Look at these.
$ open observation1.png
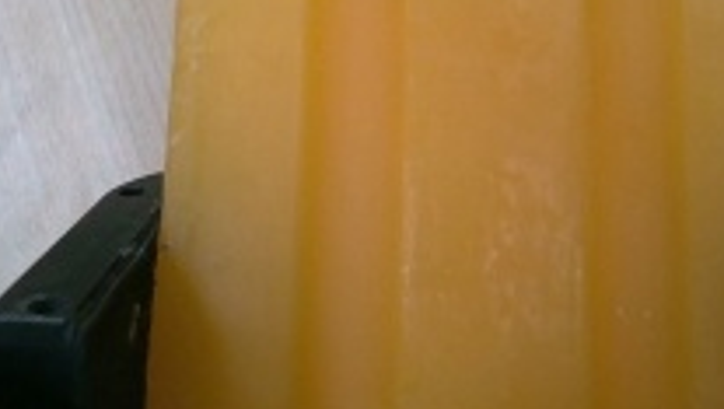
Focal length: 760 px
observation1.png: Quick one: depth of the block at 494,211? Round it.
0.07 m

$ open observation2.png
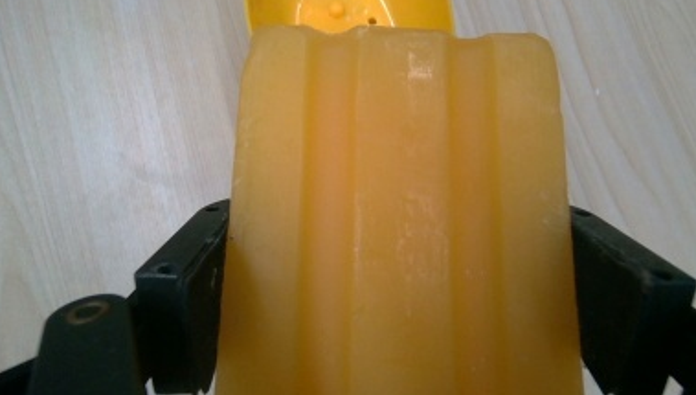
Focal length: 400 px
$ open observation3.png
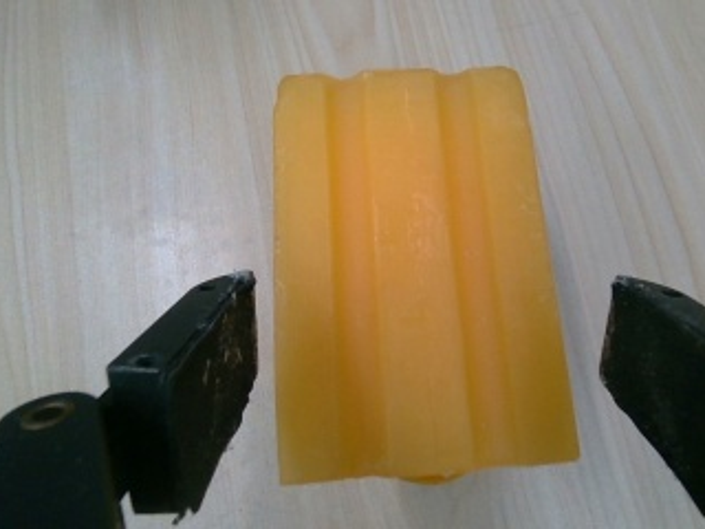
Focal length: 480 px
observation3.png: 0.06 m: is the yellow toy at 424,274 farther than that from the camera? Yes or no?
yes

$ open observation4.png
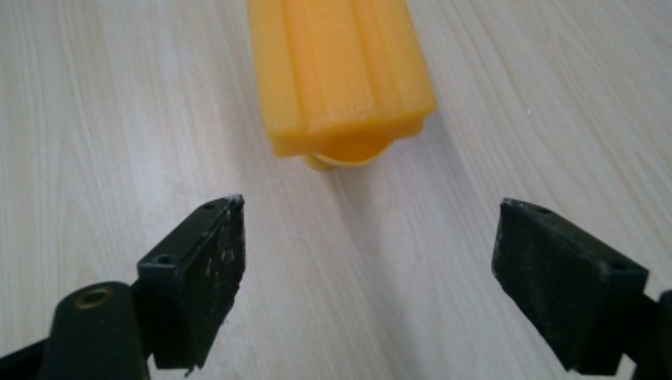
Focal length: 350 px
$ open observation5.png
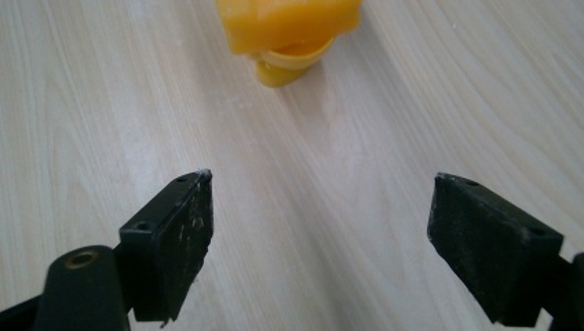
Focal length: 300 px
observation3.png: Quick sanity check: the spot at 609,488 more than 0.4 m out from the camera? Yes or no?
no

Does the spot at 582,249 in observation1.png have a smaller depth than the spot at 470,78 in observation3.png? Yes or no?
yes

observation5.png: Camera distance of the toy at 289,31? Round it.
0.14 m

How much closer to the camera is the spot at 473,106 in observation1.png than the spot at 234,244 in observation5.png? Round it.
0.11 m

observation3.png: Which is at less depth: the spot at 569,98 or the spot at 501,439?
the spot at 501,439

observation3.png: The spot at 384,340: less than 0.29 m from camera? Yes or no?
yes

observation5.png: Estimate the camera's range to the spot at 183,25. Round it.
0.23 m

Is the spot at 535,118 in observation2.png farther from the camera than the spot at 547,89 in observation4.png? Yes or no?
no

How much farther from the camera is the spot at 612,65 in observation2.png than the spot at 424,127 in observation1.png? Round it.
0.14 m

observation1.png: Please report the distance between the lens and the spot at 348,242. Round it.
0.08 m

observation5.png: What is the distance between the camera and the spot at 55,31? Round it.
0.23 m

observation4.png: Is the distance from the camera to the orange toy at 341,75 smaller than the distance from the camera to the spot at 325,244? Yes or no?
yes

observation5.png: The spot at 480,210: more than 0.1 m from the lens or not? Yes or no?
no

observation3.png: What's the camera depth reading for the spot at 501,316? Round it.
0.12 m

